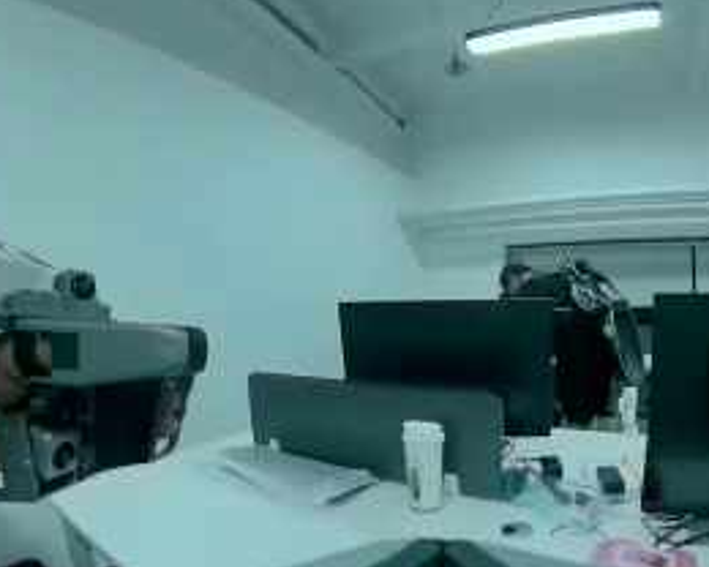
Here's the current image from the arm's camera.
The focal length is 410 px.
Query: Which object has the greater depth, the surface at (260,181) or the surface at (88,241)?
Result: the surface at (260,181)
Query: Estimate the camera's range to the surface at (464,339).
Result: 1.06 m
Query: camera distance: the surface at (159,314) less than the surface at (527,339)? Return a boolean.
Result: false
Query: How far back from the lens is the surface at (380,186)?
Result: 3.77 m
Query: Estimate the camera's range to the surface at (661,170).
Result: 2.95 m
